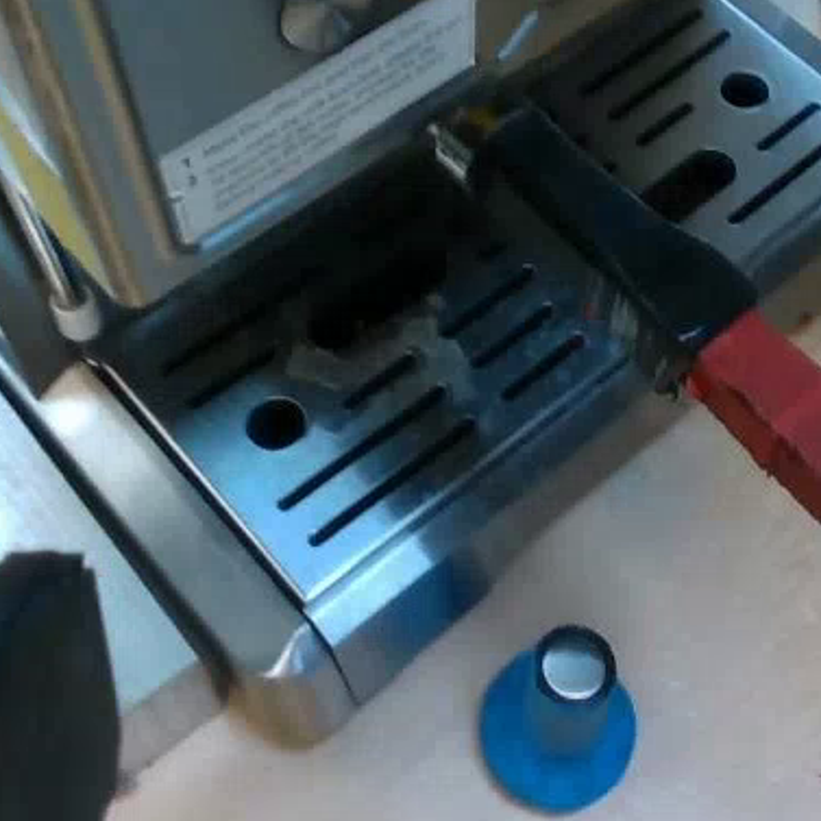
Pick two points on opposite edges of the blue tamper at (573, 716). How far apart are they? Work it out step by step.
Physical span ≈ 5.2 cm
Opposite edges: (481, 757), (628, 692)
Span in pixels = √((628 - 481)² + (757 - 692)²) = 161 px
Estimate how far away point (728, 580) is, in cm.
46.6
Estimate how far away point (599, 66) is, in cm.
51.1
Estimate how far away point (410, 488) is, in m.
0.415
